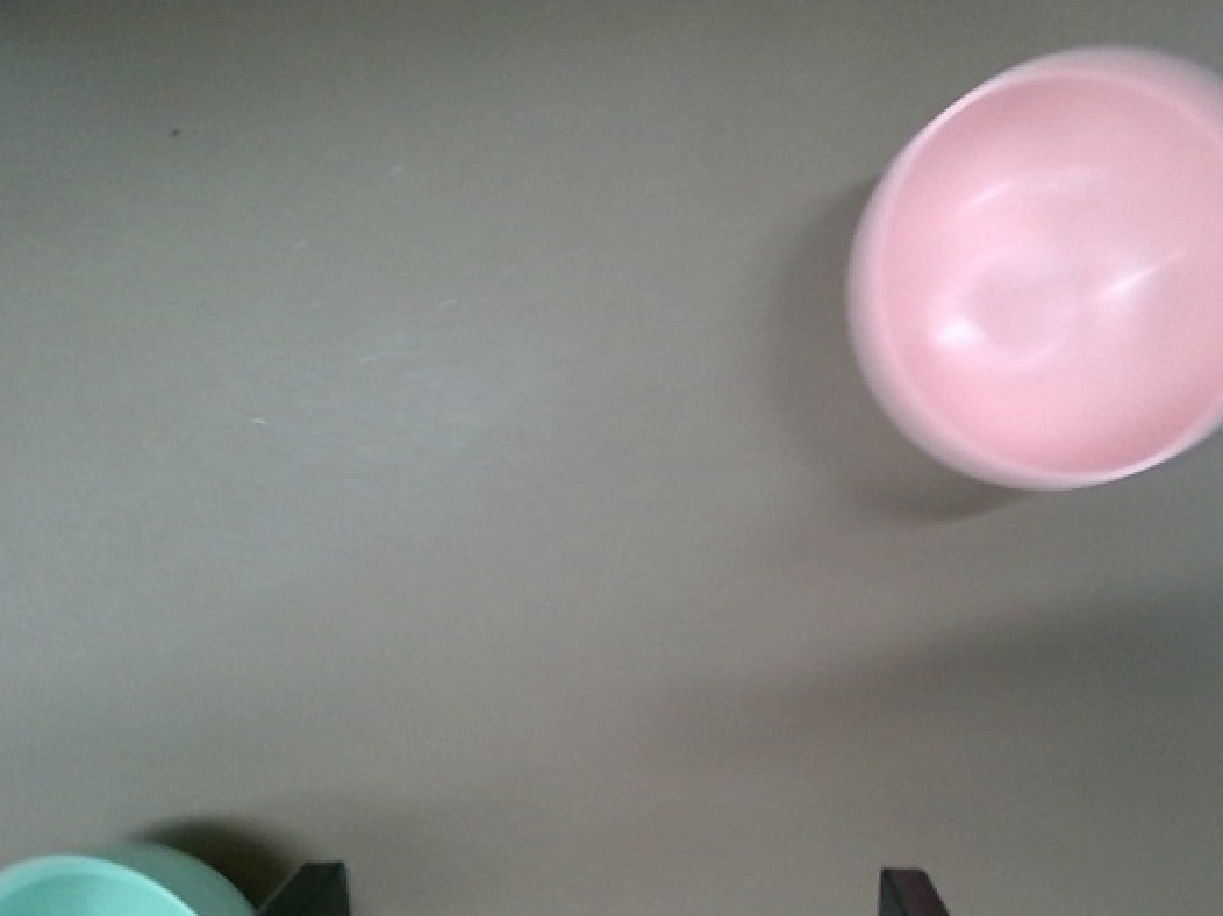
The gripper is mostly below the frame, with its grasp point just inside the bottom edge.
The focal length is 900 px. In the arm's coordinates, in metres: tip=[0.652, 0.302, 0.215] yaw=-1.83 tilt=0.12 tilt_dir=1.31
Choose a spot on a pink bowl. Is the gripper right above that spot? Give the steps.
Pink bowl: pixel (1077, 284)
Spot straight below the gripper: (716, 643)
Offset right in the image: about 0.137 m
Offset up in the image: about 0.140 m
Image right, in the arm's axes = (cos(yaw), sin(yaw)) = (cos(-1.83), sin(-1.83)) = (-0.256, -0.967)
Image up, in the arm's axes = (-sin(yaw), cos(yaw)) = (0.967, -0.256)
Move = offset right * image right + offset up * image up = 0.137 * (-0.256, -0.967) + 0.140 * (0.967, -0.256) = (0.100, -0.168) m
New position = tip + move = (0.652, 0.302) + (0.100, -0.168) = (0.752, 0.134) m
Distance to move = sqrt(0.100^2 + (-0.168)^2) = 0.196 m
Lined up (within 0.02 m)? 0.196 >= 0.02, so no
